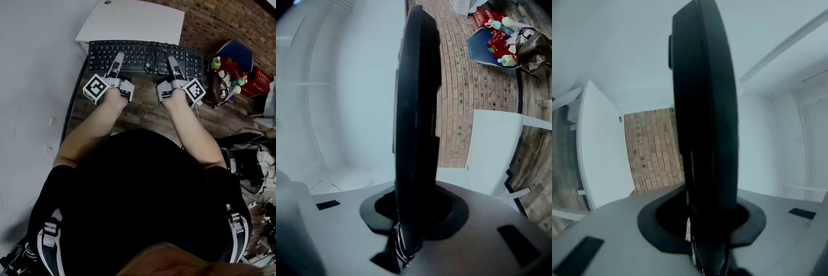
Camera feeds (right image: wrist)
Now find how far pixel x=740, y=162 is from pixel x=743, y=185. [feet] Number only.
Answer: 1.4
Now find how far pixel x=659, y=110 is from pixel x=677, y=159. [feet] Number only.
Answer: 2.3
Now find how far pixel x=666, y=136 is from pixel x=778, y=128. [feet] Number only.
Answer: 7.8
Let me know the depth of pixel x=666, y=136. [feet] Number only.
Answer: 4.0
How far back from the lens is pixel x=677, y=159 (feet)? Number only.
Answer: 4.0
